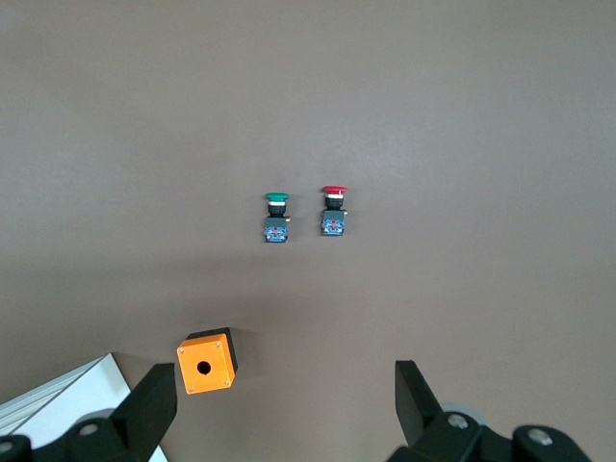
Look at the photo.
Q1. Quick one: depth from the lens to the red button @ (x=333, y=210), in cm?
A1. 59.5 cm.

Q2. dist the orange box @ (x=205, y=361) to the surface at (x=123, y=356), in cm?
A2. 17.4 cm.

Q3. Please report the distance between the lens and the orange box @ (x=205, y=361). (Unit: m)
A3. 0.589 m.

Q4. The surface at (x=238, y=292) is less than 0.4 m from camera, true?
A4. Nope.

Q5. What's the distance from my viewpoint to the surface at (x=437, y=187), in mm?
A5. 616 mm.

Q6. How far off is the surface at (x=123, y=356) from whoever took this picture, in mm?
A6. 651 mm.

